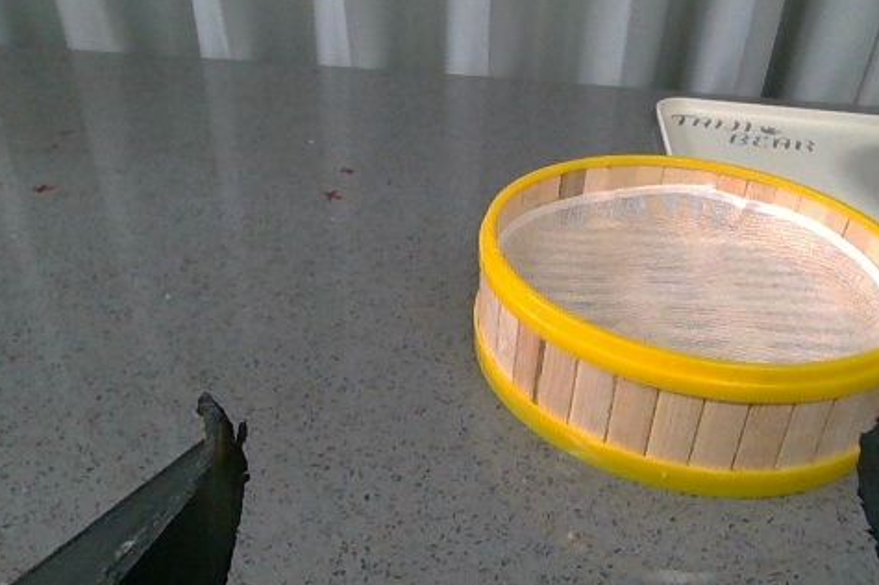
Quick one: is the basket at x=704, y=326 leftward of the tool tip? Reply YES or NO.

NO

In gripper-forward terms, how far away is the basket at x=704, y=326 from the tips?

23.4cm

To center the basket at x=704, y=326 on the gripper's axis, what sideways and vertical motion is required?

right 10.4cm / down 12.6cm

